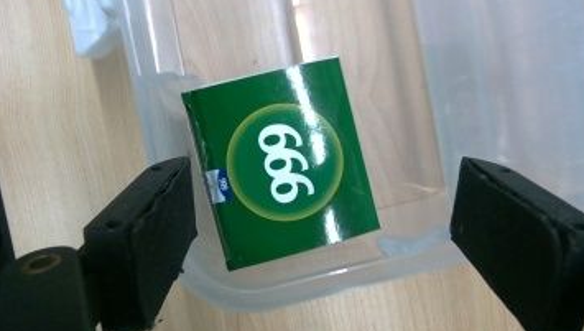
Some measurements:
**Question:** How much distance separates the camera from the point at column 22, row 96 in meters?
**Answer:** 0.225 m.

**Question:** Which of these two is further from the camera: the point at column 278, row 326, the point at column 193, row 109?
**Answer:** The point at column 278, row 326.

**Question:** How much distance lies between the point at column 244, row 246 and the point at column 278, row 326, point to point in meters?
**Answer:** 0.112 m.

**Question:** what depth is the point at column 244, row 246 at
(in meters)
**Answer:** 0.166 m.

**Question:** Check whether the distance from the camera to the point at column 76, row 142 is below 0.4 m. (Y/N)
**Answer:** Y.

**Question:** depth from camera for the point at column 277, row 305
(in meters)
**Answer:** 0.150 m.

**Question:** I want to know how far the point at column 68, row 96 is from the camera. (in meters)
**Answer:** 0.228 m.

